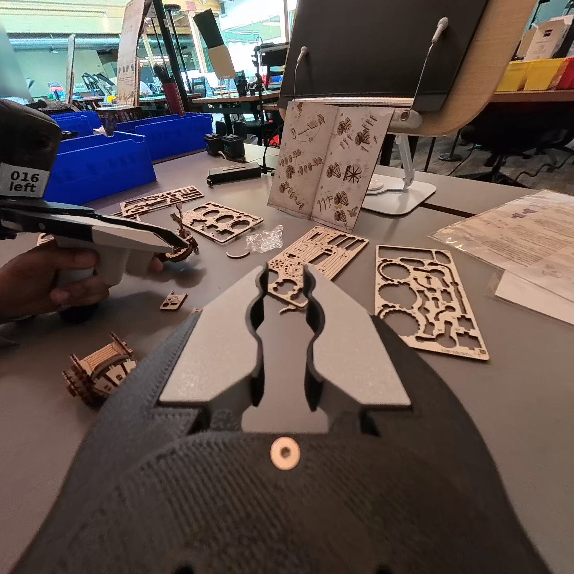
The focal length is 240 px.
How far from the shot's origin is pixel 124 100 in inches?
43.85

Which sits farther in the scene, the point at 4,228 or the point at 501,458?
the point at 4,228

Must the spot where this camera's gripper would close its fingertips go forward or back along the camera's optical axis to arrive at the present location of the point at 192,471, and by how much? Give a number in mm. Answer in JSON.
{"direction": "back", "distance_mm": 106}

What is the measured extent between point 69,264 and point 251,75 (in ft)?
20.39

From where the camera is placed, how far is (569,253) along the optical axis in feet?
0.96

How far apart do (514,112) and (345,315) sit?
2.17 m

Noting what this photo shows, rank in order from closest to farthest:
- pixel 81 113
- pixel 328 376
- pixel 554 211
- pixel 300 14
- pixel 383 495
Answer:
pixel 383 495 < pixel 328 376 < pixel 554 211 < pixel 300 14 < pixel 81 113

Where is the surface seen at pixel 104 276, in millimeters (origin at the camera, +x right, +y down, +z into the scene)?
(-179, -10, 236)

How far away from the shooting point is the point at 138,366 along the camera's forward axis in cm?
7.2

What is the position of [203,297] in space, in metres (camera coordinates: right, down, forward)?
(-0.100, 0.012, 0.288)

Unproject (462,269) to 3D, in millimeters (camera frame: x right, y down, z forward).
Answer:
(211, -21, 290)

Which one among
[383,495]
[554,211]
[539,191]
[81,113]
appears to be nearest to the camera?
[383,495]

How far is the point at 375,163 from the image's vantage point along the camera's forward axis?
0.33 meters

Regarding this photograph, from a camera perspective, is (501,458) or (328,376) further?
(501,458)

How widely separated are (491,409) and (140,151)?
78.4cm

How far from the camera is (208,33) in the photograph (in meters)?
2.16

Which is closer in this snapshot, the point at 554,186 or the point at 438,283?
the point at 438,283

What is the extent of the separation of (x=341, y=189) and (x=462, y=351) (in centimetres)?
26.9

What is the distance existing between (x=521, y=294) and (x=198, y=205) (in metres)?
0.53

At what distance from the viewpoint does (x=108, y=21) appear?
4.18m

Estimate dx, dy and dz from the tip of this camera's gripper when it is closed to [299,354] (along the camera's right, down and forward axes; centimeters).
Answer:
(1.2, 7.6, 6.8)

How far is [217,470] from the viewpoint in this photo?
4.7 centimetres

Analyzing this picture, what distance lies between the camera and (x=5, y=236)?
24.6 centimetres

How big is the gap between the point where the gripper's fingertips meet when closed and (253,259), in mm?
195

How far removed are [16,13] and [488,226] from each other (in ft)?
22.30

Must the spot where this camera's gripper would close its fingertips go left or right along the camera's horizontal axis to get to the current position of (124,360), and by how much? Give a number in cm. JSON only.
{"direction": "left", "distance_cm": 13.3}

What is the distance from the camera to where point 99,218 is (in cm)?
25.2
